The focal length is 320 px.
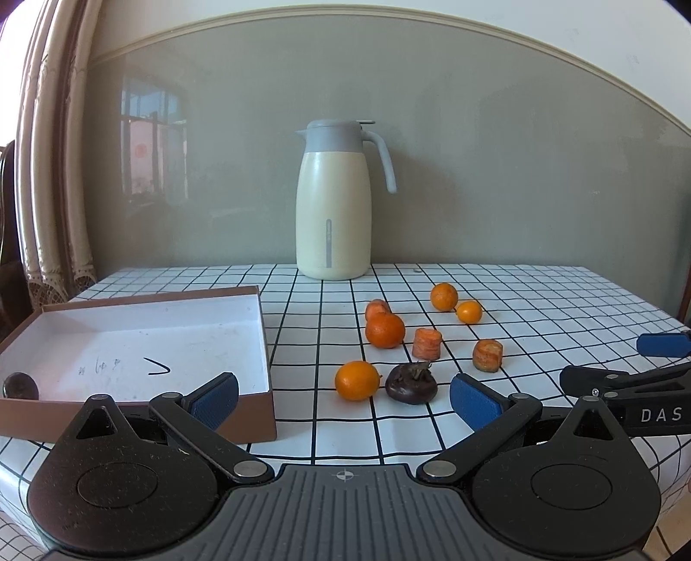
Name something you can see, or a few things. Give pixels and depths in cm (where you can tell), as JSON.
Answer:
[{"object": "dark fruit", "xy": [20, 385]}, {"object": "brown box", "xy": [138, 345], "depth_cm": 32.5}, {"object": "dark mangosteen", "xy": [410, 382], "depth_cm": 26.0}, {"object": "cream thermos jug", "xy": [335, 203], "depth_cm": 50.6}]

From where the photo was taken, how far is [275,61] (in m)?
0.521

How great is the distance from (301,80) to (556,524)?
705 millimetres

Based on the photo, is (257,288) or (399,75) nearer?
(257,288)

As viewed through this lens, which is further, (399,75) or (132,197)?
(132,197)

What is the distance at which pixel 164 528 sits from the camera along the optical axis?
3.8 centimetres

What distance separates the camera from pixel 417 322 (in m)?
0.411

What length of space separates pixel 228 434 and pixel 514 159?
73.9cm

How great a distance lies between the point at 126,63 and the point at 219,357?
2.459ft

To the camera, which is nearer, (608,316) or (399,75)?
(608,316)

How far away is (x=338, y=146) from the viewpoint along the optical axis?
484mm

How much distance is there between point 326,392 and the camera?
11.03 inches

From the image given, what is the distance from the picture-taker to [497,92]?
55.1 centimetres

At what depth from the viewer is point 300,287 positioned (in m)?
0.526

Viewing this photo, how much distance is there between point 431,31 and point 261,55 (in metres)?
0.367

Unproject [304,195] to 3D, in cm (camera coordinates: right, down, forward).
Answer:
(-6.7, -17.2, 51.9)

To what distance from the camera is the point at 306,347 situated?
1.157 ft

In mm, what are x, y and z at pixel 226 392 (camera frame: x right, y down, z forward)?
(-48, 39, 121)
